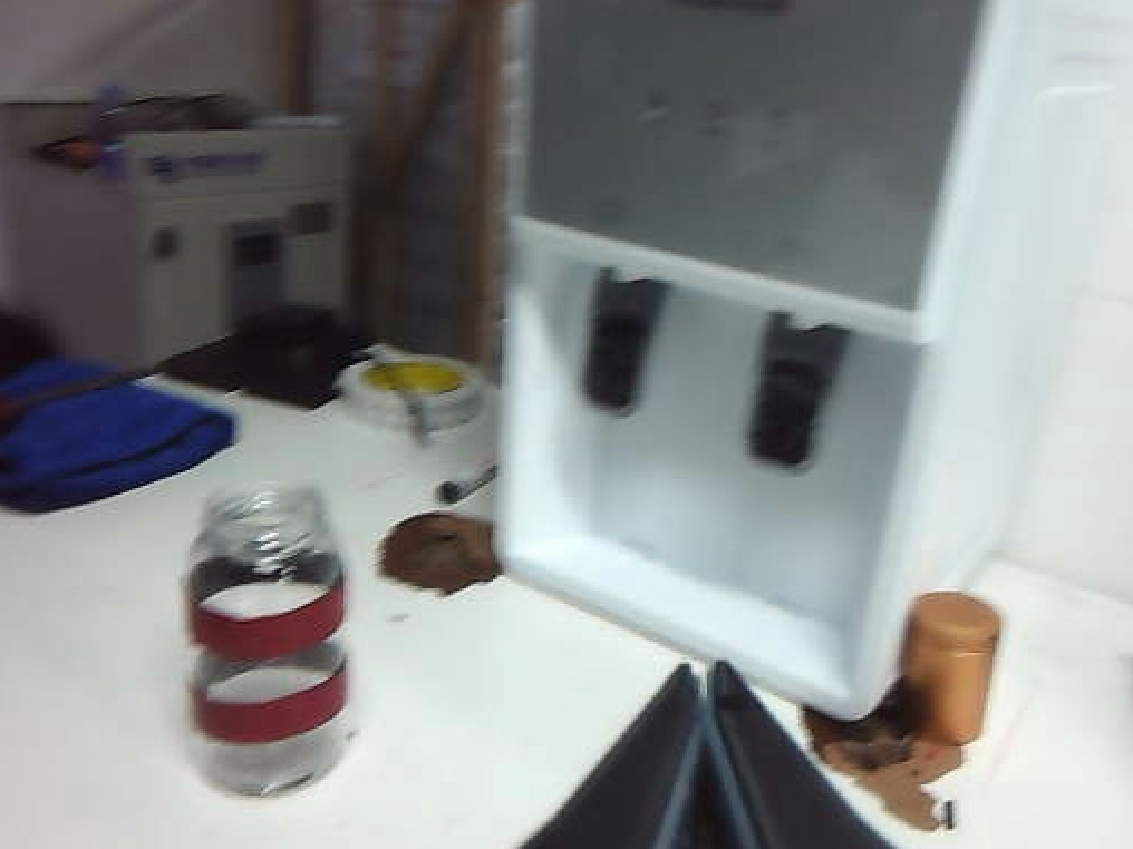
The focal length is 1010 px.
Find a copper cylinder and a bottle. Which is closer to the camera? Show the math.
Copper cylinder: at (951, 638), depth ≈ 50.7 cm
Bottle: at (262, 569), depth ≈ 40.3 cm
Depths: 40.3 < 50.7
Answer: bottle
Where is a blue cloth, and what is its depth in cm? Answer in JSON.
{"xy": [103, 442], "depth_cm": 67.9}
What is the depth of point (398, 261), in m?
2.571
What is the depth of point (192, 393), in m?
0.844
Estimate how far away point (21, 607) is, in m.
0.548
